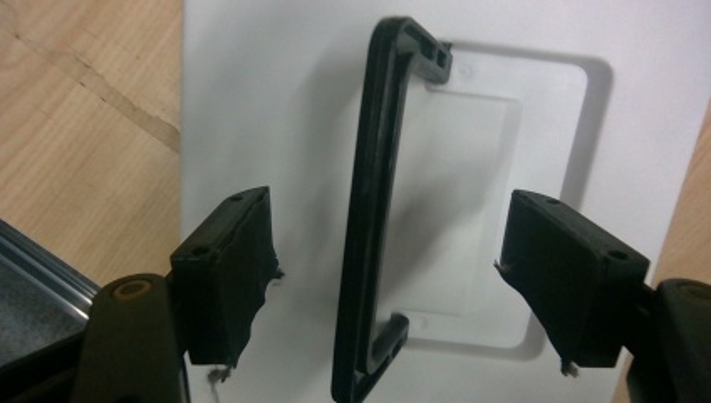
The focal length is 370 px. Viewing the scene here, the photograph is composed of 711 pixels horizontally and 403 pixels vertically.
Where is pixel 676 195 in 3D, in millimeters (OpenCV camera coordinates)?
(116, -2, 130)

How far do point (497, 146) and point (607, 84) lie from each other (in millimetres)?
42

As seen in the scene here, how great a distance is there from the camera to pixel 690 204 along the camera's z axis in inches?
5.91

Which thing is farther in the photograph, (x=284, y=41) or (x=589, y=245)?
(x=284, y=41)

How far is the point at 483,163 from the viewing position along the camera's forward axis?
5.22 inches

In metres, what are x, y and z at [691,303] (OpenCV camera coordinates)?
(0.058, 0.017, 0.062)

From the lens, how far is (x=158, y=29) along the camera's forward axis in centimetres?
14.8

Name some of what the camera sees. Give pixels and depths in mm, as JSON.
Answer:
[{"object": "handle", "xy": [369, 244], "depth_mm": 94}, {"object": "lid", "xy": [252, 101], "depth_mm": 131}]

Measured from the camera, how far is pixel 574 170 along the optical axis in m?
0.132

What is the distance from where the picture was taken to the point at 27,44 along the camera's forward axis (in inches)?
6.00

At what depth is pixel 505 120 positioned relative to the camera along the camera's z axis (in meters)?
0.130

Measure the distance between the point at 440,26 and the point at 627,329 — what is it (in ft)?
0.341

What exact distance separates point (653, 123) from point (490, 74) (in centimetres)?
5.9

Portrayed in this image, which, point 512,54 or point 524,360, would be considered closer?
point 512,54

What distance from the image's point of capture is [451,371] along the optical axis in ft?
0.489

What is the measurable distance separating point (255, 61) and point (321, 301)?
0.306 ft

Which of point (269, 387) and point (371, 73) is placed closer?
point (371, 73)

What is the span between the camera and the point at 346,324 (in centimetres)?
9.9
